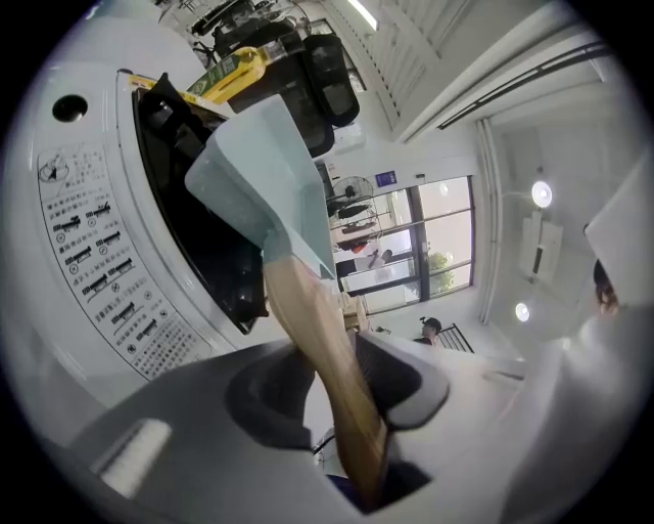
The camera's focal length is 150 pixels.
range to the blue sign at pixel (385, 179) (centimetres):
296.4
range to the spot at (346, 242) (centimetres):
363.4
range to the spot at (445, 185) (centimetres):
302.1
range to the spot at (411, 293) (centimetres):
429.0
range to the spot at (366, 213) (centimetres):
311.5
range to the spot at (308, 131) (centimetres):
47.8
